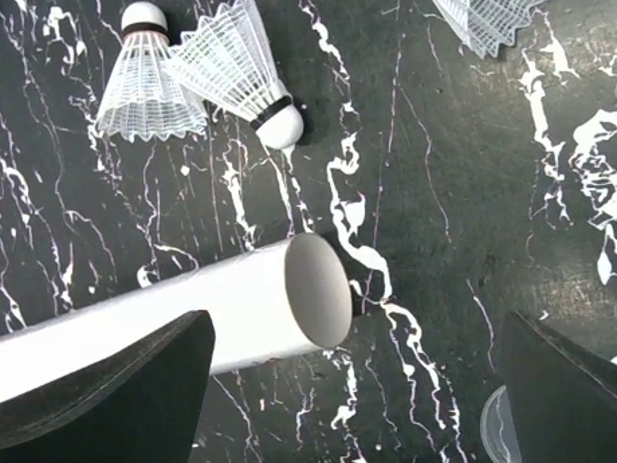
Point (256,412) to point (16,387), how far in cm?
16.9 cm.
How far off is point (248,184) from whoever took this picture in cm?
37.0 cm.
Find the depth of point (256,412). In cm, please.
40.2 cm.
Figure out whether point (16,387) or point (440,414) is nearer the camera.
Point (440,414).
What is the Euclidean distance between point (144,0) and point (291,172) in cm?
14.9 cm.
